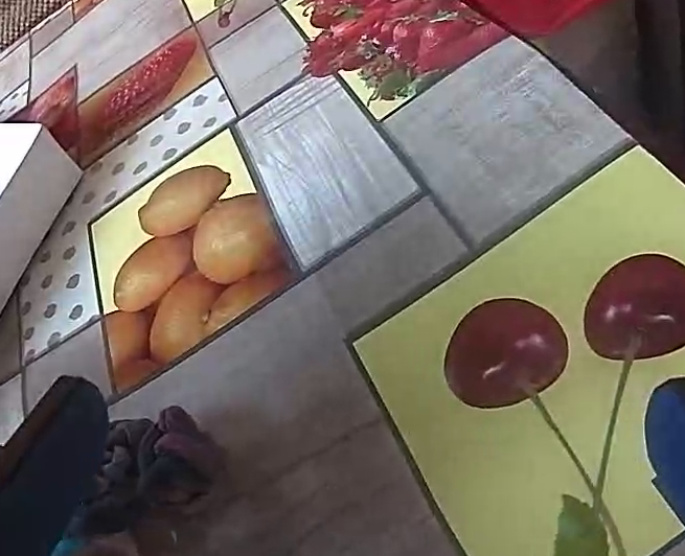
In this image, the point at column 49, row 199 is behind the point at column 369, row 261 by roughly 98 millimeters.
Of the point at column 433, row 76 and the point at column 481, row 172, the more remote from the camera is the point at column 433, row 76.
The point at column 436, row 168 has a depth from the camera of 243 millimeters.
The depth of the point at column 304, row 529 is 192 millimeters.
